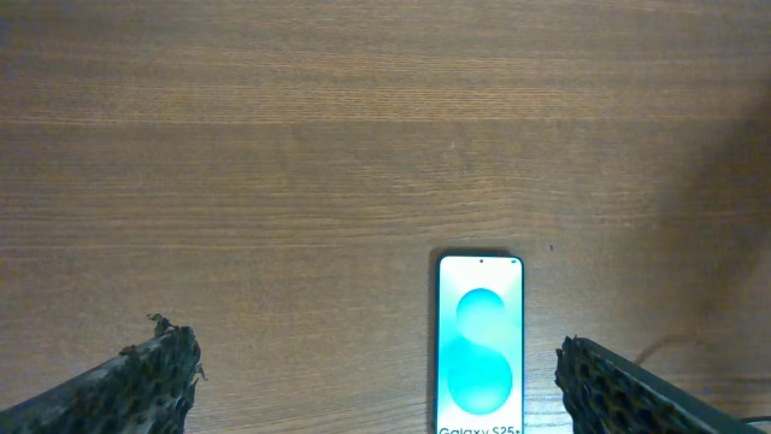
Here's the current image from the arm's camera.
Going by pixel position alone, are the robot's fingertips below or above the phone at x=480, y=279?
Below.
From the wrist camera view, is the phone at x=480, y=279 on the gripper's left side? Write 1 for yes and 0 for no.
0
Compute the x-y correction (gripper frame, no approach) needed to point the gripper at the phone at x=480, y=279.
8 cm to the right and 12 cm down.
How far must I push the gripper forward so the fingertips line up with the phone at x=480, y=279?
Approx. 20 cm.
